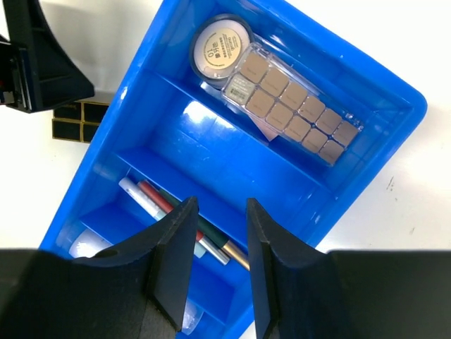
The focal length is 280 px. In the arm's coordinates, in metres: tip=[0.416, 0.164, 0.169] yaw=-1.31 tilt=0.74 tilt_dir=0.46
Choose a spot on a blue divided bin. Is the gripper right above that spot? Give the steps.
Blue divided bin: pixel (168, 133)
Going straight down, the gripper lands at: (251, 165)
Offset right in the picture ≈ -0.091 m
Offset up in the picture ≈ 0.032 m
Picture right, in the arm's axes = (cos(yaw), sin(yaw)) = (cos(-1.31), sin(-1.31)) = (0.258, -0.966)
Picture up, in the arm's axes = (-sin(yaw), cos(yaw)) = (0.966, 0.258)
Move = offset right × picture right + offset up × picture up = -0.091 × (0.258, -0.966) + 0.032 × (0.966, 0.258) = (0.007, 0.096) m
New position = tip + move = (0.416, 0.164) + (0.007, 0.096) = (0.423, 0.260) m
Length of the move = √(0.007² + 0.096²) = 0.096 m
Lined up (within 0.02 m)? 0.096 ≥ 0.02, so no
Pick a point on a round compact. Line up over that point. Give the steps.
Round compact: pixel (221, 40)
Going straight down, the gripper lands at: (251, 165)
Offset right in the picture ≈ -0.023 m
Offset up in the picture ≈ 0.115 m
Picture right, in the arm's axes = (cos(yaw), sin(yaw)) = (cos(-1.31), sin(-1.31)) = (0.258, -0.966)
Picture up, in the arm's axes = (-sin(yaw), cos(yaw)) = (0.966, 0.258)
Move = offset right × picture right + offset up × picture up = -0.023 × (0.258, -0.966) + 0.115 × (0.966, 0.258) = (0.105, 0.052) m
New position = tip + move = (0.416, 0.164) + (0.105, 0.052) = (0.521, 0.216) m
Length of the move = √(0.105² + 0.052²) = 0.117 m
Lined up to begin with (within 0.02 m)? 0.117 ≥ 0.02, so no
